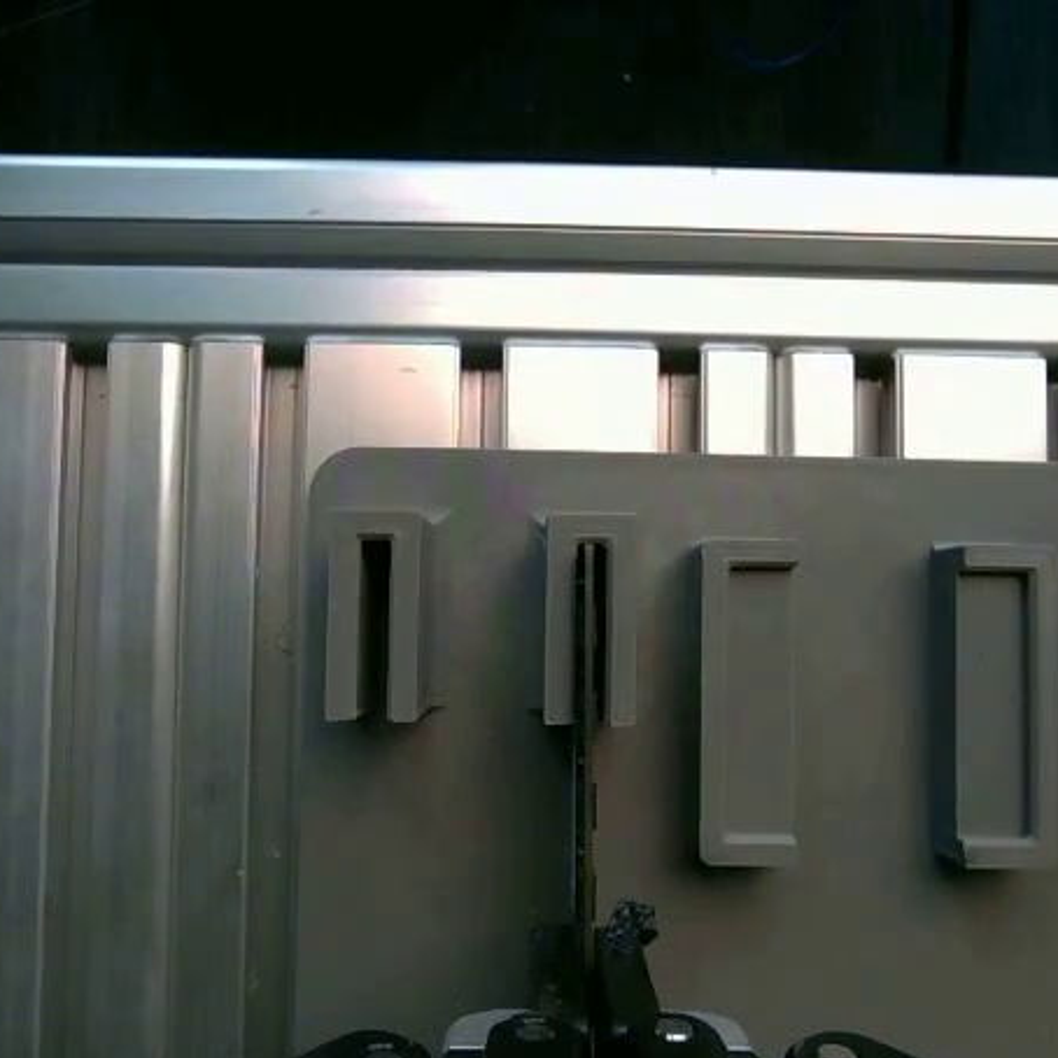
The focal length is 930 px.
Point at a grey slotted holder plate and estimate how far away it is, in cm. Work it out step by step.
Pixel: (914, 728)
Edges: (781, 1050), (793, 463)
Size in pixels = √((793 - 781)² + (1050 - 463)²) = 587 px
Actual size ≈ 11.2 cm
Distance = focal length × actual size / size in pixels = 930 × 11.2 / 587 = 17.7 cm
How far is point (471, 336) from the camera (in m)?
0.18
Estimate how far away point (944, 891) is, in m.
0.17
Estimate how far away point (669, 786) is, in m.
0.17
